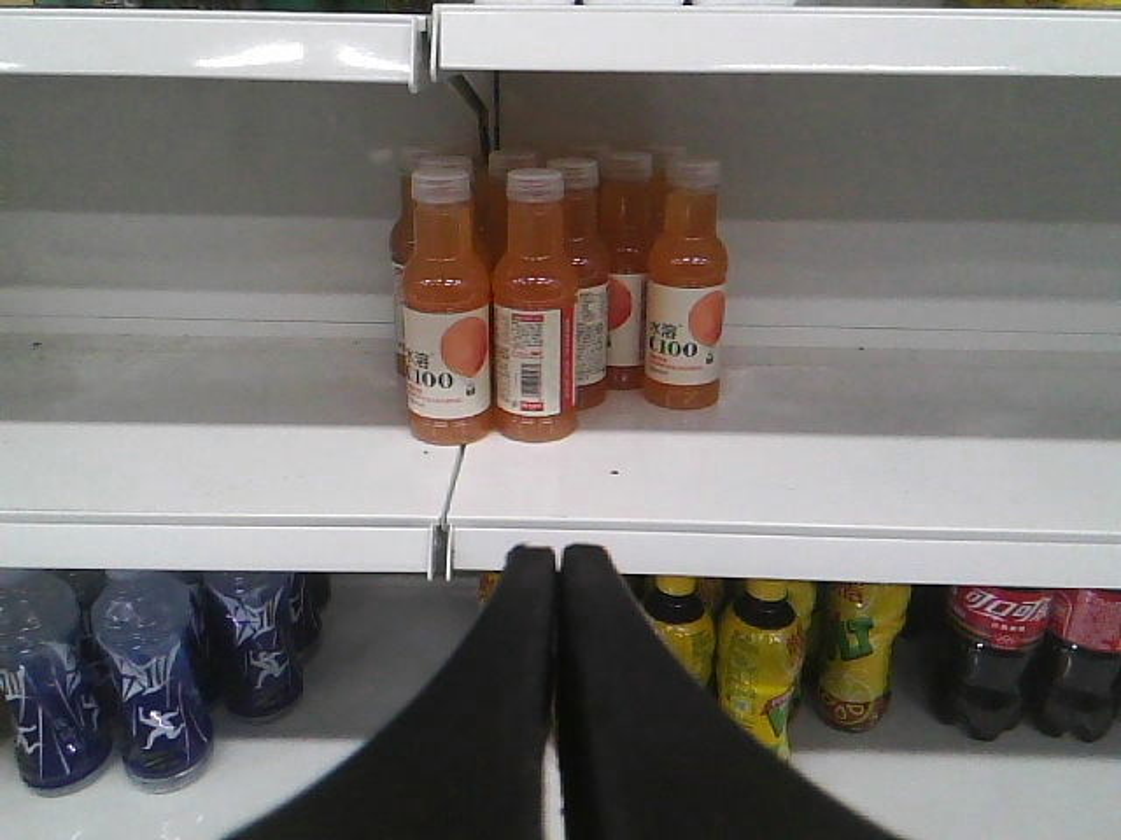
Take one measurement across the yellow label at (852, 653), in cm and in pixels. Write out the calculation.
Physical span ~ 5.5 cm
Opposite edges: (822, 650), (888, 658)
Span in pixels = sqrt((888 - 822)**2 + (658 - 650)**2) = 66 px
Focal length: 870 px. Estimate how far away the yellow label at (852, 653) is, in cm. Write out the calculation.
Depth = focal length * physical span / span in pixels = 870 * 5.5 / 66 = 72.5 cm
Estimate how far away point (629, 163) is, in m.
0.700
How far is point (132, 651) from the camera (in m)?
0.668
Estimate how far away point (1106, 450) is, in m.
0.651
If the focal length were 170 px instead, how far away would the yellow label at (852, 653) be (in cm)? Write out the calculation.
Depth = focal length * physical span / span in pixels = 170 * 5.5 / 66 = 14.2 cm
